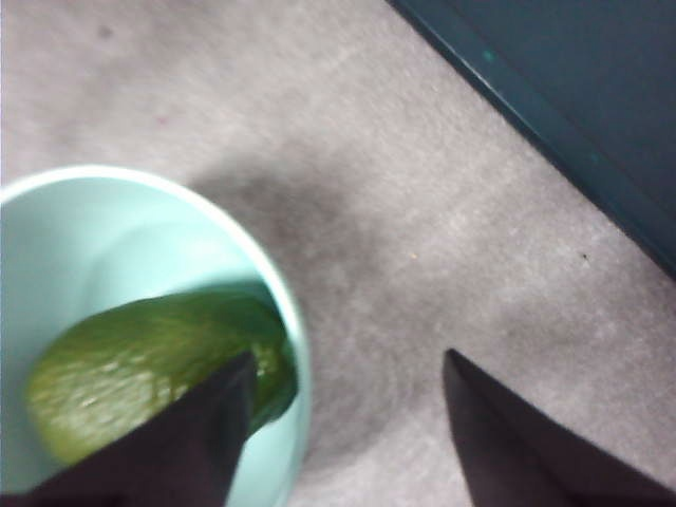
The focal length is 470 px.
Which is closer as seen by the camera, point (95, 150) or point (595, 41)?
point (595, 41)

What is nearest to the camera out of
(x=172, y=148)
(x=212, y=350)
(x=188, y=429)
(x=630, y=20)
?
(x=188, y=429)

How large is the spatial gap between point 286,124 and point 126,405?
10.8 cm

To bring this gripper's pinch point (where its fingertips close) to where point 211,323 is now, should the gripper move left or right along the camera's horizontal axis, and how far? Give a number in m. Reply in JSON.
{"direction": "left", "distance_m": 0.040}

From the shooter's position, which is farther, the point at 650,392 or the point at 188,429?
the point at 650,392

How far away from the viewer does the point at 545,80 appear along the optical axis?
161 mm

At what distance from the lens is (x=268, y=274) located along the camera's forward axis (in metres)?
0.126

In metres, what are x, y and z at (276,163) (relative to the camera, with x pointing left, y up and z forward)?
(0.026, 0.033, 0.178)

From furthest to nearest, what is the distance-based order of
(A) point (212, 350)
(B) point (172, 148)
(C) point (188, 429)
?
1. (B) point (172, 148)
2. (A) point (212, 350)
3. (C) point (188, 429)

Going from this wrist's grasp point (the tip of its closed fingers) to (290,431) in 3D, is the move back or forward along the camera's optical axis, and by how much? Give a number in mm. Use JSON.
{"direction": "forward", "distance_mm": 29}

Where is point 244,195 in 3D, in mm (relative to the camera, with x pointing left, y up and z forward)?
(38, 21, 180)

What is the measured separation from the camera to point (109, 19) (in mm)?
189

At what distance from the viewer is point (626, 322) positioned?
0.160m

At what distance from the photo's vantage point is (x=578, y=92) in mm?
159

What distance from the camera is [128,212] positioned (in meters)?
0.158

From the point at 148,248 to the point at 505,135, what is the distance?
13.5 centimetres

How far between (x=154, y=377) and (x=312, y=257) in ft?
0.223

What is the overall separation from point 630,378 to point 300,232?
0.123 m

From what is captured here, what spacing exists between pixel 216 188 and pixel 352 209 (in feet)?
0.174

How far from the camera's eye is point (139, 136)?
18.6 centimetres

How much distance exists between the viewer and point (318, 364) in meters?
0.175

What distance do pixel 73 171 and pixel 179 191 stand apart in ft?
0.100

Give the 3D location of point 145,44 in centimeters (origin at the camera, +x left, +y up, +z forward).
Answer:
(7.8, 8.1, 18.7)

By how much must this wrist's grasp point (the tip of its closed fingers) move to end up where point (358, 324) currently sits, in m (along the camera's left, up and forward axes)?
(-0.003, 0.003, 0.050)

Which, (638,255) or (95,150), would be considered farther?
(95,150)

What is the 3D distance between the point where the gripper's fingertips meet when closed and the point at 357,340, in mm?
50

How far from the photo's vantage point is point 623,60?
15.7cm
